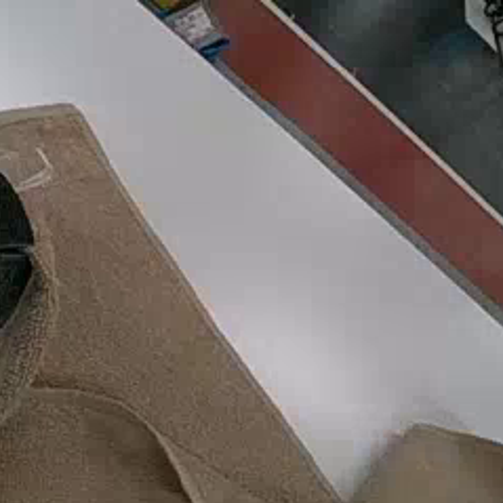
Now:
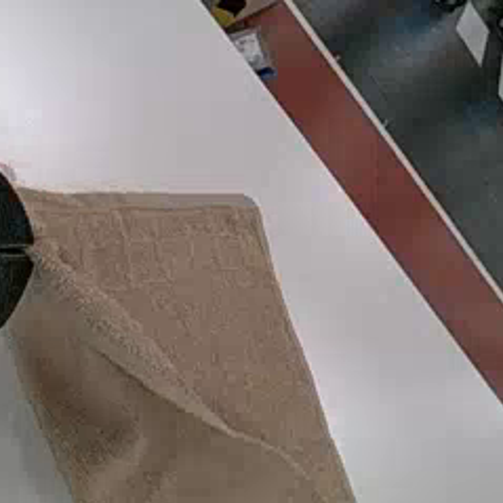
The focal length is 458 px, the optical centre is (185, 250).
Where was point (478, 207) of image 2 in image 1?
[464, 138]
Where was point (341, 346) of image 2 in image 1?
[299, 282]
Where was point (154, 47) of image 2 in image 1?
[52, 20]
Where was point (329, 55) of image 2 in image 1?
[283, 15]
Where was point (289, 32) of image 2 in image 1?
[239, 0]
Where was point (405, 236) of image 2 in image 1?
[393, 181]
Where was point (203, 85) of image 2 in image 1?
[111, 49]
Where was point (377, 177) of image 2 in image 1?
[355, 127]
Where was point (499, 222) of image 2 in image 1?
[488, 148]
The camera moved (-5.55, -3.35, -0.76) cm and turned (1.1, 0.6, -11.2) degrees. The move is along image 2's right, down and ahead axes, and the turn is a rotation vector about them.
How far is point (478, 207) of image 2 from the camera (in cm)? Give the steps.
Match in image 1: (464, 138)
Lens distortion: small
With the camera's turn undone = (464, 138) rotated by (-1.1, -0.6, 11.2) degrees = (472, 203)
Parallax in x = 472 − 478 = -6 px, too small to triangulate
Depth ≈ 341.0 cm
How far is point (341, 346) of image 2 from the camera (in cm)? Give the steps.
Match in image 1: (299, 282)
Lens distortion: small
With the camera's turn undone = (299, 282) rotated by (-1.1, -0.6, 11.2) degrees = (285, 312)
Parallax in x = 285 − 341 = -56 px
Pixels from centre = 285 − 185 = 100 px
Depth = (focal length × move right − pixels from centre × move ahead) ÷ parallax = (458 × (-5.55) − 100 × (-0.76)) ÷ (-56) = (-2541.9 − (-76)) ÷ (-56) = -2465.9 ÷ (-56) = 44.0 cm
